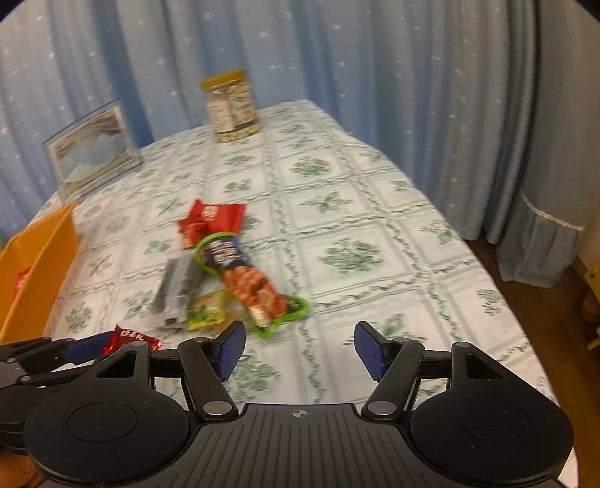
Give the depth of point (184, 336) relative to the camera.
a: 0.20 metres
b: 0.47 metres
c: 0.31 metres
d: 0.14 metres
a
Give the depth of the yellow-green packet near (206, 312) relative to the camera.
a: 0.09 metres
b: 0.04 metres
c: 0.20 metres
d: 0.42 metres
c
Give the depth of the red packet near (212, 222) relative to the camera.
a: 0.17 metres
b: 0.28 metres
b
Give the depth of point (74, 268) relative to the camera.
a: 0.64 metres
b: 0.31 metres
b
